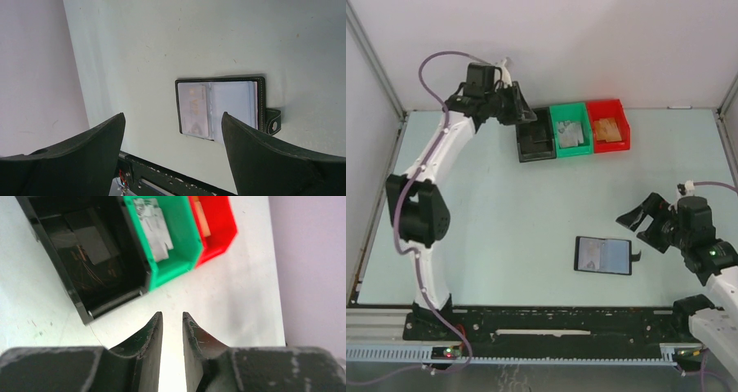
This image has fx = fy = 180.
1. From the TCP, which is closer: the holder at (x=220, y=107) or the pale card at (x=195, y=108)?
the holder
